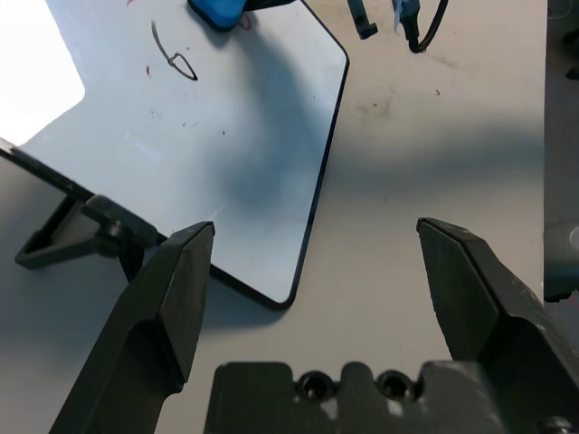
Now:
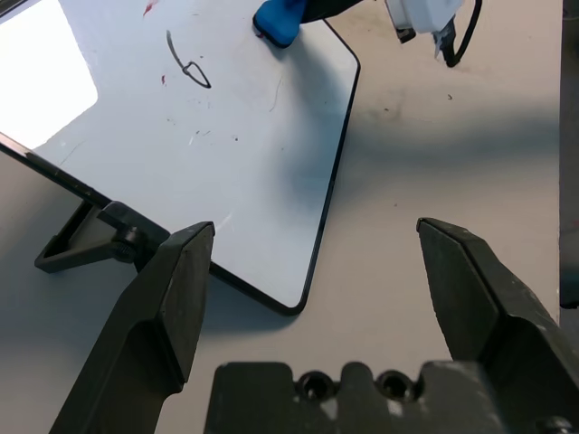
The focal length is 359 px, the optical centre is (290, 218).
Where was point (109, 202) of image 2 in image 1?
[91, 196]
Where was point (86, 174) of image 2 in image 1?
[68, 167]
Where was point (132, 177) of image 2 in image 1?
[116, 171]
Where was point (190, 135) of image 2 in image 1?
[176, 128]
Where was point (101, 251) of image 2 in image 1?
[85, 247]
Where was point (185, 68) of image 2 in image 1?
[170, 59]
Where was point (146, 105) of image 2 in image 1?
[130, 97]
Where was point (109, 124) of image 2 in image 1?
[91, 116]
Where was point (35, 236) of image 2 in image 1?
[16, 232]
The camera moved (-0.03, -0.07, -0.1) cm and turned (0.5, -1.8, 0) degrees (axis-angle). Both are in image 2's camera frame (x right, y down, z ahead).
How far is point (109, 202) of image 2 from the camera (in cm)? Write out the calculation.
In image 1: (91, 196)
Lens distortion: small
With the camera's turn undone = (91, 196) rotated by (-0.5, 1.8, 0) degrees = (106, 199)
Disparity in x = 106 - 109 = -3 px, too small to triangulate
Estimated depth: about 10.8 cm
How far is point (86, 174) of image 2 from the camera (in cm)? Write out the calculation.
In image 1: (68, 167)
Lens distortion: small
With the camera's turn undone = (68, 167) rotated by (-0.5, 1.8, 0) degrees = (84, 171)
Disparity in y = 171 - 174 = -3 px, too small to triangulate
Estimated depth: about 10.6 cm
